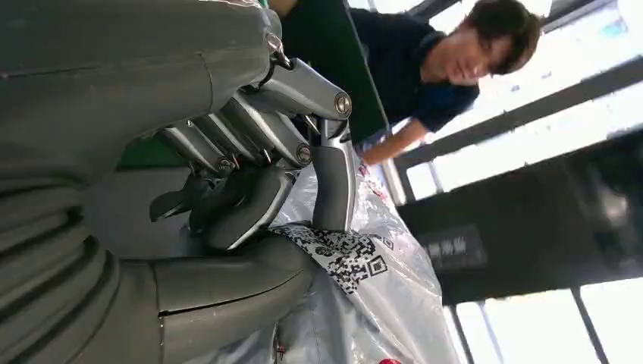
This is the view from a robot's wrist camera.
- Check which of the spot at (x=378, y=127) and the spot at (x=148, y=180) is farther from the camera.
[A] the spot at (x=378, y=127)
[B] the spot at (x=148, y=180)
- A
- please estimate depth for the spot at (x=127, y=231)
[A] 22.1in
[B] 13.6in
- B
- i need the depth for the spot at (x=106, y=201)
[A] 2.8in
[B] 13.4in
[C] 6.1in
[D] 29.4in
- B
- If I'm looking through this camera, how far away is the spot at (x=136, y=171)?
[A] 15.0in
[B] 22.9in
- A
- Distance of the spot at (x=127, y=216) from camera < 30in?
[A] No
[B] Yes
- B
- Tell me the distance between the camera and the spot at (x=149, y=232).
[A] 6.9in
[B] 14.3in
- B
